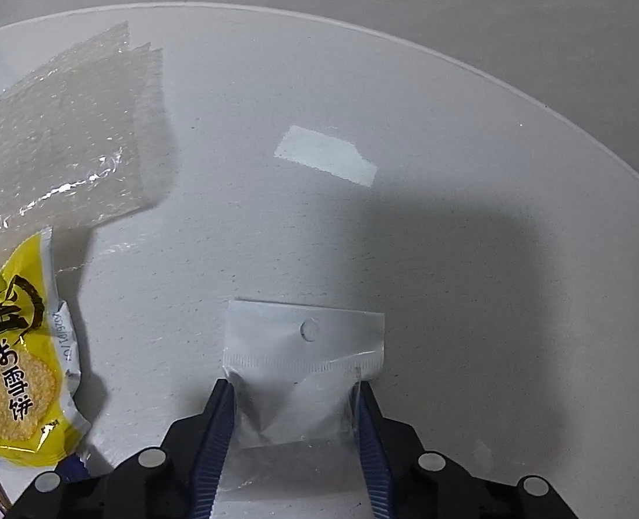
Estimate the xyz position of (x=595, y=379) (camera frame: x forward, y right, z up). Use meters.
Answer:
(0.133, 0.140, -0.053)

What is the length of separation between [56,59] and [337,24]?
21.0 centimetres

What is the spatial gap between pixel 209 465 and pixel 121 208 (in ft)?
0.388

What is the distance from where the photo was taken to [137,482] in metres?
0.058

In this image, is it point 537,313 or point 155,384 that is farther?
point 537,313

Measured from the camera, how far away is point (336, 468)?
4.45 inches

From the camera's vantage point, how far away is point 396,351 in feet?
0.429

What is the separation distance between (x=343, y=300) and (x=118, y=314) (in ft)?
0.297

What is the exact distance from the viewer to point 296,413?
0.390 ft

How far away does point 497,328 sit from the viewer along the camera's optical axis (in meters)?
0.138

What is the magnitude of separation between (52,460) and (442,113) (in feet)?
0.804

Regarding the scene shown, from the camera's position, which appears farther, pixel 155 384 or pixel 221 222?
pixel 221 222

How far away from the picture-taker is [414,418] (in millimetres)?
122

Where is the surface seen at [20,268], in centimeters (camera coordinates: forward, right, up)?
(10.7, -11.9, 0.1)

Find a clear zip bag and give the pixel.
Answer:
[304, 356]

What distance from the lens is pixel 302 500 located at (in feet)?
0.353

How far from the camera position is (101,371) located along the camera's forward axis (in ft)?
0.387

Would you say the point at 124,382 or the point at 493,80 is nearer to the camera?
the point at 124,382
